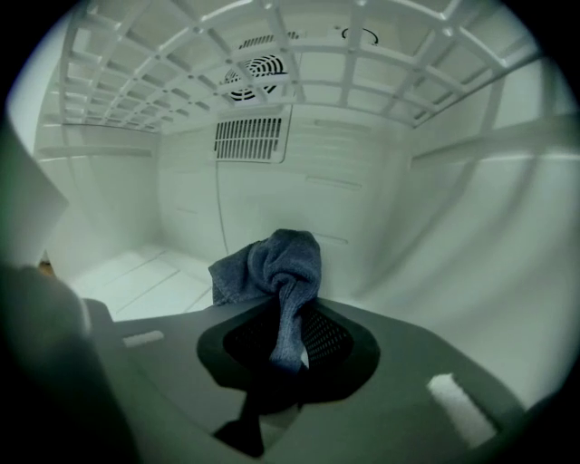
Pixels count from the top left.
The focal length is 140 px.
[request] What's the as-the-crow-flies distance from the crumpled blue-grey cloth at pixel 271,264 to the spot at pixel 269,235?
A) 4.5 centimeters B) 6.5 centimeters
[reply] B)
[request] From where the camera sits, does the crumpled blue-grey cloth at pixel 271,264 lie nearer than the spot at pixel 335,240?
A) No B) Yes
[reply] B)
[request] In this image, is the spot at pixel 269,235 over 30 centimeters away from the camera?
A) No B) Yes
[reply] A)
[request] Next, the distance between the spot at pixel 305,333 and the spot at pixel 335,240.
A) 20.4 centimeters B) 4.5 centimeters C) 9.6 centimeters D) 43.4 centimeters
[reply] C)
[request] For this image, determine the depth of the spot at pixel 305,333.
A) 9.3 centimeters B) 3.2 centimeters C) 15.9 centimeters D) 5.5 centimeters
[reply] A)
[request] I'm trying to tell which is farther from the camera, the spot at pixel 166,218 or the spot at pixel 307,110.
A) the spot at pixel 307,110 B) the spot at pixel 166,218
[reply] B)
[request] is the spot at pixel 294,180 further away than 10 centimeters from cam
A) No B) Yes
[reply] B)
[request] Camera distance of the spot at pixel 386,255?
A) 13.4 centimeters B) 8.6 centimeters
[reply] A)
